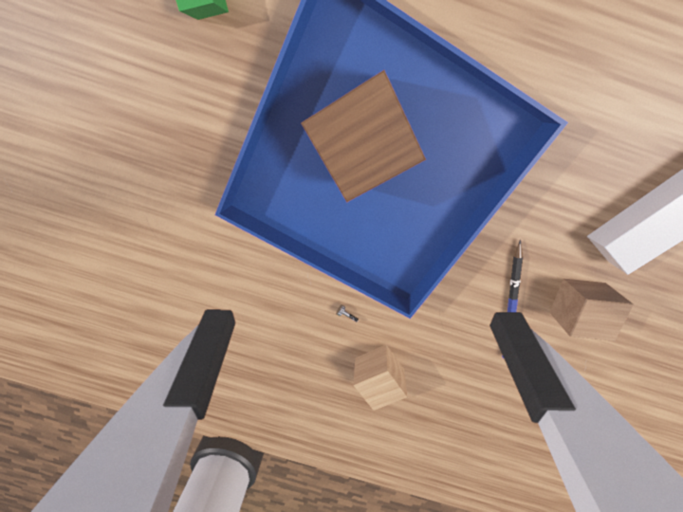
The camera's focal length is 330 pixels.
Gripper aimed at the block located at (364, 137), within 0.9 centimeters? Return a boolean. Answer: false
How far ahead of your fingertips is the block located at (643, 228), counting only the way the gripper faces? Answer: approx. 13.7 centimeters
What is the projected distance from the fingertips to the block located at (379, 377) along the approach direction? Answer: approx. 10.3 centimeters
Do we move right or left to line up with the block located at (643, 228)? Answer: right
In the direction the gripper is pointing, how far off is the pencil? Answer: approx. 14.6 centimeters
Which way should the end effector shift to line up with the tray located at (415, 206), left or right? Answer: right
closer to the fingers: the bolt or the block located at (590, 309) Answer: the bolt
